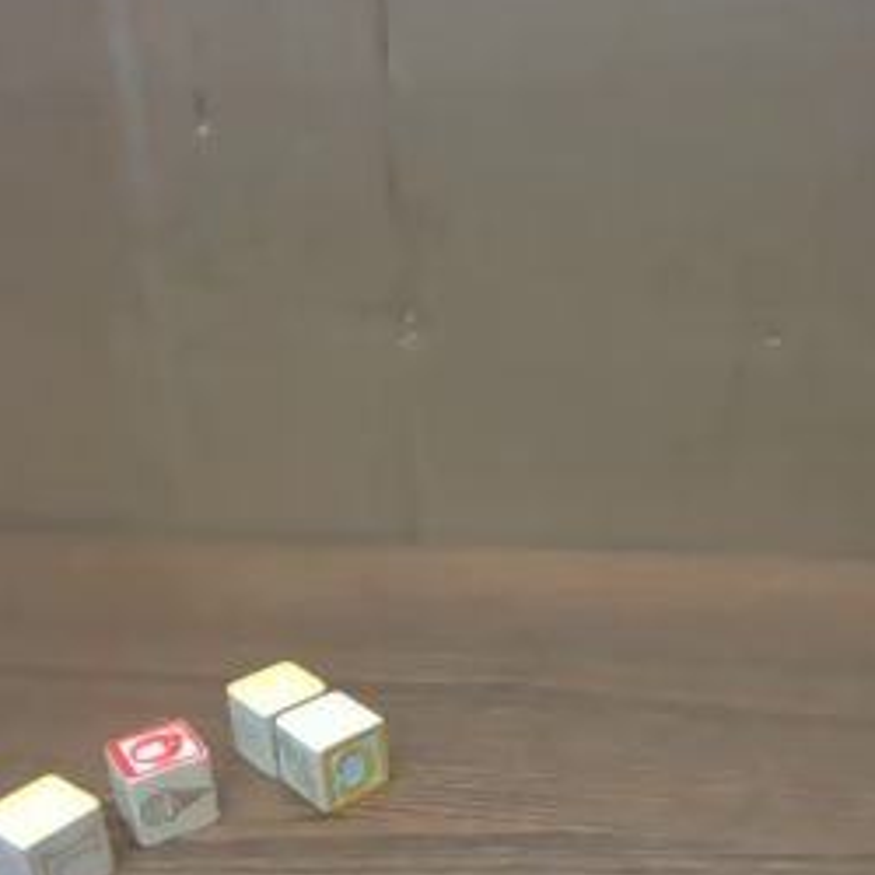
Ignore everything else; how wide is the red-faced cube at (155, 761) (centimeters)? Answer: Around 3.3 cm across.
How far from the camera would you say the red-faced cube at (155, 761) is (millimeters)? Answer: 406 mm, roughly.
